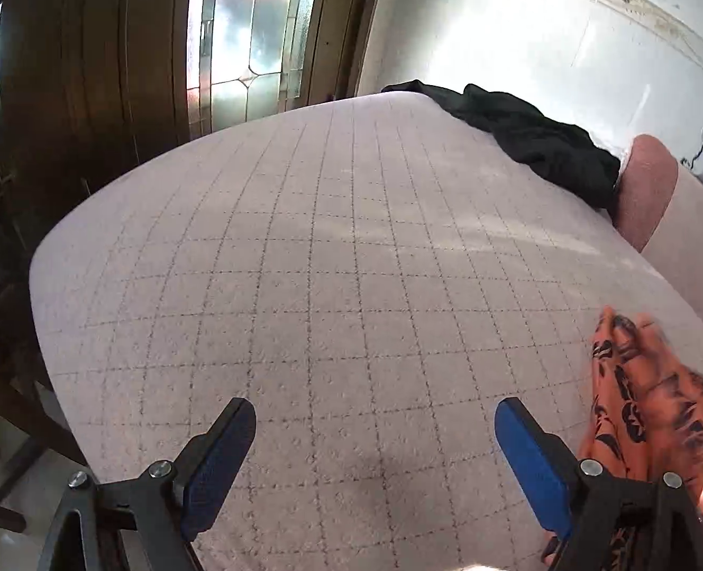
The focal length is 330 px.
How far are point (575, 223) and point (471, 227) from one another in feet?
0.726

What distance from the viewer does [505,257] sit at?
0.286m

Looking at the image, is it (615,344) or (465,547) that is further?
(615,344)

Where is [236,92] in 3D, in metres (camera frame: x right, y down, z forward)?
(-0.299, -0.494, 0.686)

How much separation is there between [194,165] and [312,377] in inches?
11.17

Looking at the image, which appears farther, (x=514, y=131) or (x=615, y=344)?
(x=514, y=131)

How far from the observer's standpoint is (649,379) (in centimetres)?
18.7

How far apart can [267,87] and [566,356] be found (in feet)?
2.922

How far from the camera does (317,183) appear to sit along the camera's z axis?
12.37 inches

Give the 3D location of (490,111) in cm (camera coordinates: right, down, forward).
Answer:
(26.2, -34.5, 52.6)

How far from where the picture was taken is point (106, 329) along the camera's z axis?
0.172m

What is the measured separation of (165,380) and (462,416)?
17.3 centimetres

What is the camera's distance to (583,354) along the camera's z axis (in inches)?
8.74

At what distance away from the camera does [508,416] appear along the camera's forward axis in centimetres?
8.9

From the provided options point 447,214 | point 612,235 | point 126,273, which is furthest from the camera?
point 612,235

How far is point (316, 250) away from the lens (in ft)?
0.800

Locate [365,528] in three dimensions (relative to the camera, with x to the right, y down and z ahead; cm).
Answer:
(0.5, 11.4, 12.2)

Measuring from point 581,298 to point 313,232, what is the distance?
27.1cm

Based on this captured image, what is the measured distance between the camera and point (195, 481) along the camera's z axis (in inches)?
2.47

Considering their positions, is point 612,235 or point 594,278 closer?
point 594,278

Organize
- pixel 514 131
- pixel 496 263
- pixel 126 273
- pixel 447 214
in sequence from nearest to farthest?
pixel 126 273
pixel 496 263
pixel 447 214
pixel 514 131

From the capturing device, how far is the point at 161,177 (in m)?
0.296

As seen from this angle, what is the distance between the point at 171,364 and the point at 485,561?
8.08 inches
